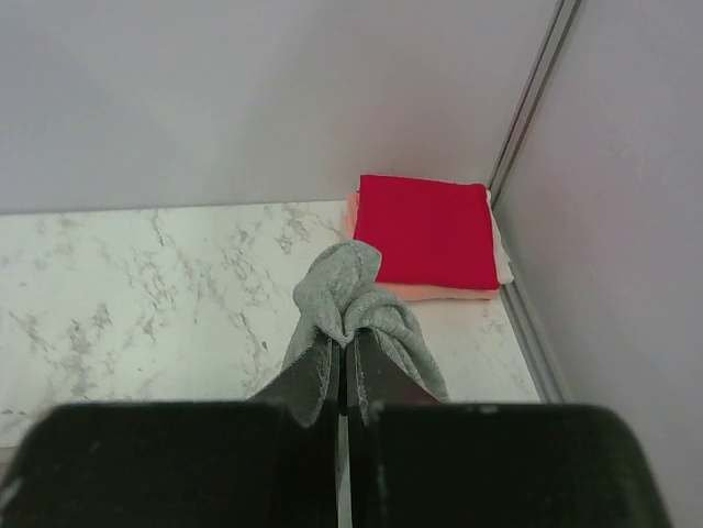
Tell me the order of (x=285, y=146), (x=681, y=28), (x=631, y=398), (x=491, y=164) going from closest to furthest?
1. (x=681, y=28)
2. (x=631, y=398)
3. (x=285, y=146)
4. (x=491, y=164)

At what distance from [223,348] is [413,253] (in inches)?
13.02

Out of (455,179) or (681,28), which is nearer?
(681,28)

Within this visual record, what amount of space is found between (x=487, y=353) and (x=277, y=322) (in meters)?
0.337

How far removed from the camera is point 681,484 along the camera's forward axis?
18.92 inches

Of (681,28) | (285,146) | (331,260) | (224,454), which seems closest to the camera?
(224,454)

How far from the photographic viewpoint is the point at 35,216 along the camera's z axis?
2.669 ft

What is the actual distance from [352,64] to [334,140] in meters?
0.140

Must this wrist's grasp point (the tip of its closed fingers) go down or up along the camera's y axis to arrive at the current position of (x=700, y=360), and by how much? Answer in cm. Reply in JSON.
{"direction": "down", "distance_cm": 8.0}

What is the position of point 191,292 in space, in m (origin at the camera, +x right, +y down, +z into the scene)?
(-0.266, 0.046, 0.722)

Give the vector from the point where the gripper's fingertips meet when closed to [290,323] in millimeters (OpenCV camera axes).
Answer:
(-93, 74, 544)

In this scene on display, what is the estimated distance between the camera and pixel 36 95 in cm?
64.6

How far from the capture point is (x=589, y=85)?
595mm

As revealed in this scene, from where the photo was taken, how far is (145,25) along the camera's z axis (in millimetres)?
587

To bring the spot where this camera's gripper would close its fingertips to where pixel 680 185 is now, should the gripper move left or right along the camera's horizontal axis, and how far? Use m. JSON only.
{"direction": "right", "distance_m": 0.362}

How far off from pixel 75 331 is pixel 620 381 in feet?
2.616

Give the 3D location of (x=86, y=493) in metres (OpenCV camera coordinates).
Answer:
(-0.019, 0.016, 0.030)

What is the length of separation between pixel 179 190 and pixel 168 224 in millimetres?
68

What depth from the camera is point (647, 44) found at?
49.6 cm

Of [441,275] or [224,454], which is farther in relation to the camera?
[441,275]

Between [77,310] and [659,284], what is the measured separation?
827mm

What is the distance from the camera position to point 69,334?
66.2 centimetres

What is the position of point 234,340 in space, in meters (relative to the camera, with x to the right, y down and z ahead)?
(-0.179, 0.118, 0.669)

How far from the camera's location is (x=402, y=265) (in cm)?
67.2

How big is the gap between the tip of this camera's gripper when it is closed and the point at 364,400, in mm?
73

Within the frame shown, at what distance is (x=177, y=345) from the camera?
659mm

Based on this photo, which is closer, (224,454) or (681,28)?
(224,454)
